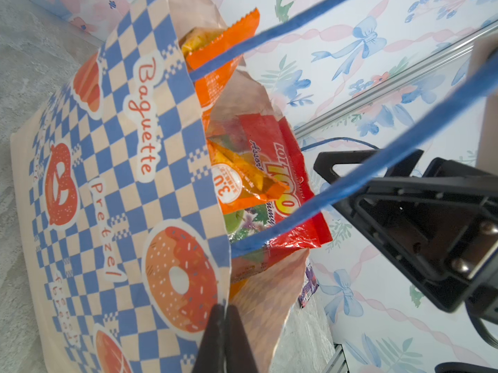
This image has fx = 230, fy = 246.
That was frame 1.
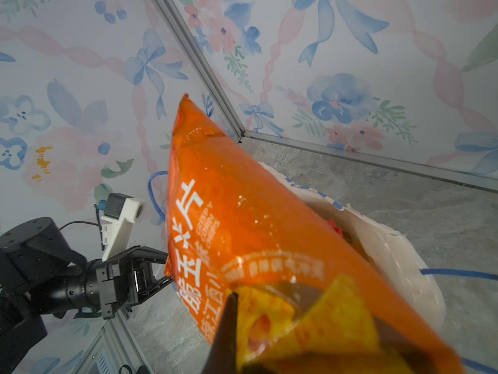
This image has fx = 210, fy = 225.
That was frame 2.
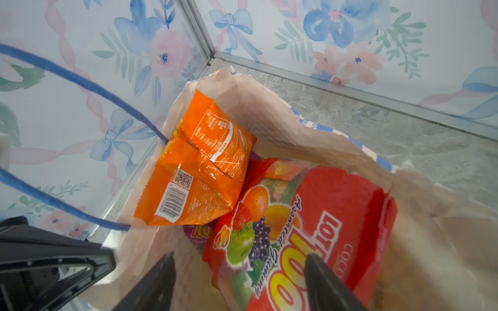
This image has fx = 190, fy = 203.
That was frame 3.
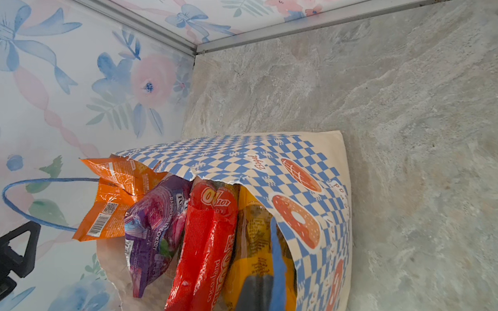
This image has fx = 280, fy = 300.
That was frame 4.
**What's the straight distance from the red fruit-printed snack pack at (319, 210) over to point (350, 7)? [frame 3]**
37.4 centimetres.

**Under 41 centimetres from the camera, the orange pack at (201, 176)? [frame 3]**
Yes.

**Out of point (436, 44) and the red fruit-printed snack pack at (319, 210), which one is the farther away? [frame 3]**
Point (436, 44).

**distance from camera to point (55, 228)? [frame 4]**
65.6 centimetres.

